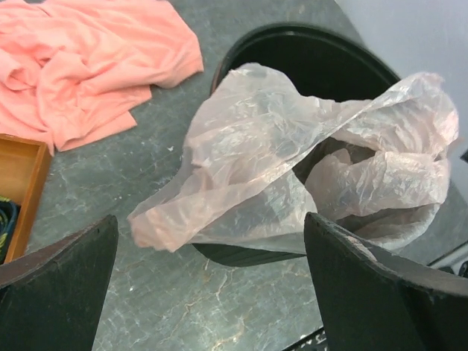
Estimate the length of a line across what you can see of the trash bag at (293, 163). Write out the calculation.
True size ≈ 12.8 cm
Endpoints: (292, 252), (294, 86)
Size in the image = sqrt((294 - 292)^2 + (252 - 86)^2) = 166 px
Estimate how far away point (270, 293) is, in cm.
49.3
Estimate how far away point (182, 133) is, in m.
0.553
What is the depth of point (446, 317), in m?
0.058
